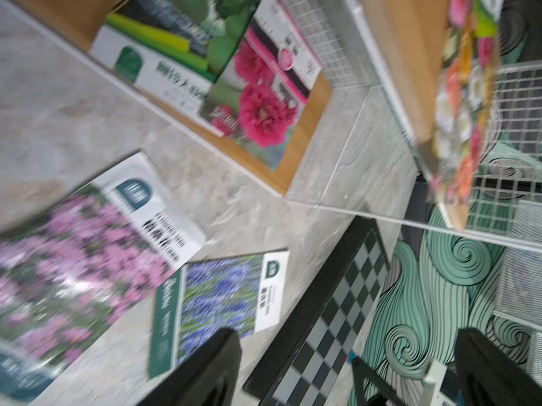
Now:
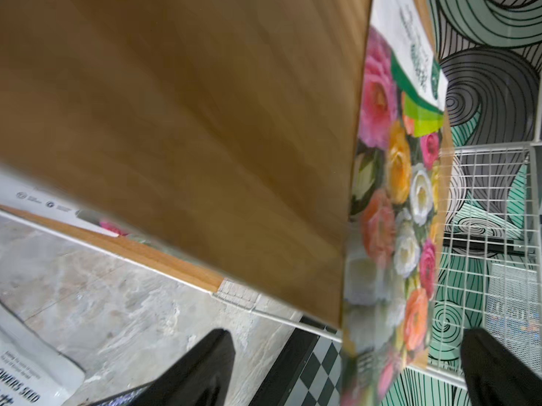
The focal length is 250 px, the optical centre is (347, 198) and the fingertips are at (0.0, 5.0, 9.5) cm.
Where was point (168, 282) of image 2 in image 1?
[251, 182]
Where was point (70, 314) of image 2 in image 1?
[195, 192]
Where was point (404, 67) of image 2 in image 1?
out of view
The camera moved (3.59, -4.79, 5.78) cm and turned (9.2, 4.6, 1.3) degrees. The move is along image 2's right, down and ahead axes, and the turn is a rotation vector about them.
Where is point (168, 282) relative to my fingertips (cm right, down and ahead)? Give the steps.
Match in image 1: (251, 182)
Lens distortion: small
Corrected for the turn = (251, 182) rotated by (-9.2, -4.6, -1.3) degrees = (227, 225)
Parallax in x = 227 - 168 = 59 px
Pixels from centre = 227 - 347 = -120 px
Depth = (focal length * move right - pixels from centre * move ahead) / parallax = (250 * 3.59 - (-120) * 5.78) / 59 = (897.5 - (-693.6)) / 59 = 1591.1 / 59 = 27.0 cm
Right of the camera: about -19.5 cm
Down from the camera: about 8.5 cm
Offset = (right, down, depth) - fingertips = (-19.5, 8.5, 27.0) - (0.0, 5.0, 9.5) = (-19.5, 3.5, 17.5) cm
Between the fingers? no
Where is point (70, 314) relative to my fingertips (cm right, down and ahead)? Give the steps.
Match in image 1: (195, 192)
Lens distortion: small
Corrected for the turn = (195, 192) rotated by (-9.2, -4.6, -1.3) degrees = (165, 237)
Parallax in x = 165 - 70 = 95 px
Pixels from centre = 165 - 347 = -182 px
Depth = (focal length * move right - pixels from centre * move ahead) / parallax = (250 * 3.59 - (-182) * 5.78) / 95 = (897.5 - (-1051.96)) / 95 = 1949.46 / 95 = 20.5 cm
Right of the camera: about -22.9 cm
Down from the camera: about 9.0 cm
Offset = (right, down, depth) - fingertips = (-22.9, 9.0, 20.5) - (0.0, 5.0, 9.5) = (-22.9, 4.0, 11.0) cm
Between the fingers? no
